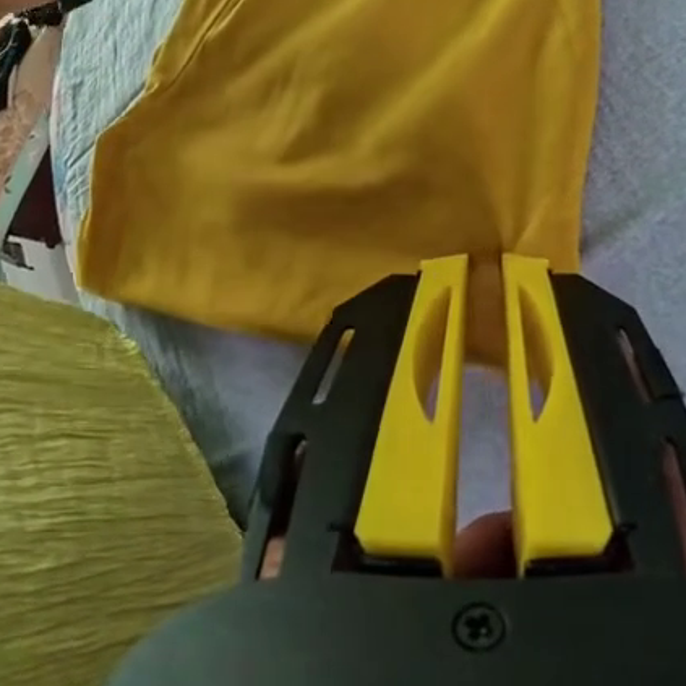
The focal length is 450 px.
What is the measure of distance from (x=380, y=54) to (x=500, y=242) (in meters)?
0.123

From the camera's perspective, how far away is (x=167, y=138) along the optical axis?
0.272m

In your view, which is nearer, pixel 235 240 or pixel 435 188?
pixel 435 188

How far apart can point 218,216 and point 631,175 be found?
0.216 m

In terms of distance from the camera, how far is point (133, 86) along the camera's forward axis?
334 mm

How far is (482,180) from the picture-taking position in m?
0.183

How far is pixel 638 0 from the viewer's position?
0.154 m

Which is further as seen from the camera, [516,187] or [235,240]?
[235,240]

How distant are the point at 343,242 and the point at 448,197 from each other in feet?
0.179

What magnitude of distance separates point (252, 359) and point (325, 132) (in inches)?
5.02

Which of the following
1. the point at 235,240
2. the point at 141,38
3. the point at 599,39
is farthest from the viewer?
the point at 141,38

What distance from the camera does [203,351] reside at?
277 mm

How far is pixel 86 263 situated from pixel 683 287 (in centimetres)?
34.7

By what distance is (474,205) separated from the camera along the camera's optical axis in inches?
7.29

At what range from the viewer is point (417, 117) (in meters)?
0.198

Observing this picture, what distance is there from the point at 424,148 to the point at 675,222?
12.2 centimetres

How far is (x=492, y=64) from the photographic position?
0.179 meters

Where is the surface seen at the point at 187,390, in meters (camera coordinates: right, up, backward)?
(-0.098, -0.030, -0.285)

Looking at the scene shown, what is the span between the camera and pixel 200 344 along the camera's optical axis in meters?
0.279

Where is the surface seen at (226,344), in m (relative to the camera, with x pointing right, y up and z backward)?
(-0.068, -0.002, -0.268)

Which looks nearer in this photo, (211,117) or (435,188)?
(435,188)

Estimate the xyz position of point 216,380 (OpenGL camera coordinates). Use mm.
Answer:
(-76, -22, -272)

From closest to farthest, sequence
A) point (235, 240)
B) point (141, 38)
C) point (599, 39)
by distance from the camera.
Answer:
point (599, 39)
point (235, 240)
point (141, 38)
